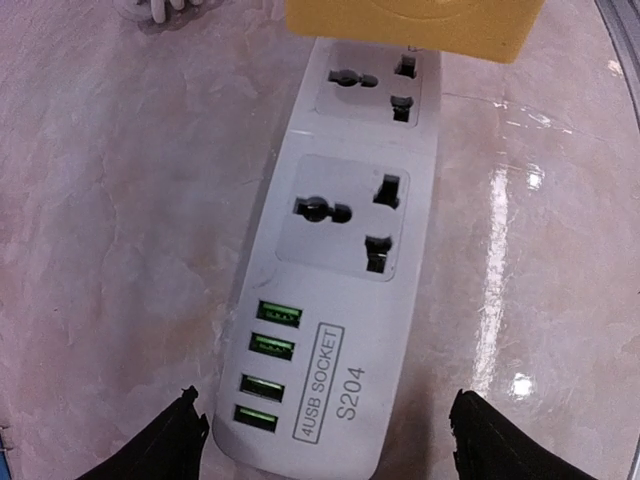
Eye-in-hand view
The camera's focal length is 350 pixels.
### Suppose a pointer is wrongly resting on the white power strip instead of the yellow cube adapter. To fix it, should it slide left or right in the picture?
right

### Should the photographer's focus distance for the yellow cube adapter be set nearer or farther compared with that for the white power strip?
nearer

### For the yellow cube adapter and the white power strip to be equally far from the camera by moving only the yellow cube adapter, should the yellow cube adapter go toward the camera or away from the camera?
away from the camera

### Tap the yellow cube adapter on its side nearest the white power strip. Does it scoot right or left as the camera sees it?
right

